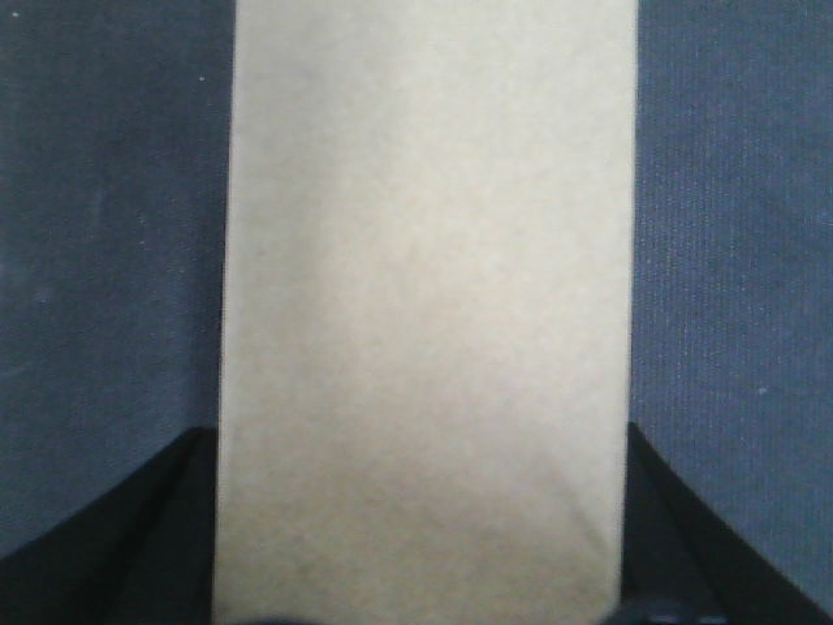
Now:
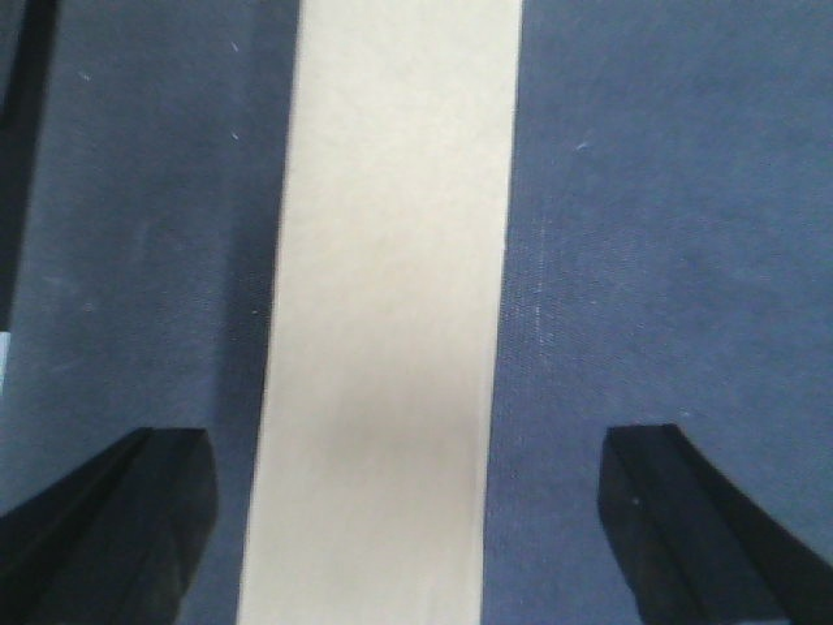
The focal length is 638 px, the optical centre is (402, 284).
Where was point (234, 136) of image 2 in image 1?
[200, 78]
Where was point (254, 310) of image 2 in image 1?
hidden
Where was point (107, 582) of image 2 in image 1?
on the gripper
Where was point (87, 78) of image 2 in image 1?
[13, 15]
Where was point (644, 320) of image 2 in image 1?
[710, 280]
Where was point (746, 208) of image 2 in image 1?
[829, 138]
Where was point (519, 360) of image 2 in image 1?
hidden
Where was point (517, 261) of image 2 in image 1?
hidden
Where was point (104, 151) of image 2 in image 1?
[43, 106]
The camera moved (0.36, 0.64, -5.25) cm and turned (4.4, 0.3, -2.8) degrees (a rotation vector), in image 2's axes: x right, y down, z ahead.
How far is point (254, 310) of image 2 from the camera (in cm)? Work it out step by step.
In image 1: hidden, so can't triangulate
Depth ≈ 30.2 cm
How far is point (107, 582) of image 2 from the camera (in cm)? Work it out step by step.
In image 1: it moves with the camera, so can't triangulate
Depth ≈ 7.4 cm
